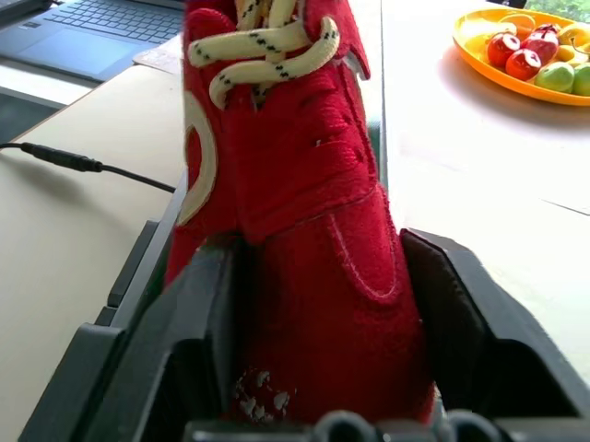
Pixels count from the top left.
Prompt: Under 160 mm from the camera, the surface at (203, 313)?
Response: Yep

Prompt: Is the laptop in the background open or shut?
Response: The laptop is open, with its keyboard showing.

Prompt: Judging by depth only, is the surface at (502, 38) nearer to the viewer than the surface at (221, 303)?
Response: Nope

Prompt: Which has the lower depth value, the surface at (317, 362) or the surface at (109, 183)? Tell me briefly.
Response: The surface at (317, 362) is the nearer one.

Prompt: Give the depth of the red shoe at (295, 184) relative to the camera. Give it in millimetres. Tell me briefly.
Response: 81 mm from the camera.

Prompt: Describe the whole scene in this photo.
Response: A red shoe with thick cream laces sits between the black fingers of a gripper, above pale tabletops. Part of a laptop and a black cable are on the left. An orange plate of colourful fruit, real or fake, is at the top right.

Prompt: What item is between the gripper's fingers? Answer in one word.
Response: Shoe

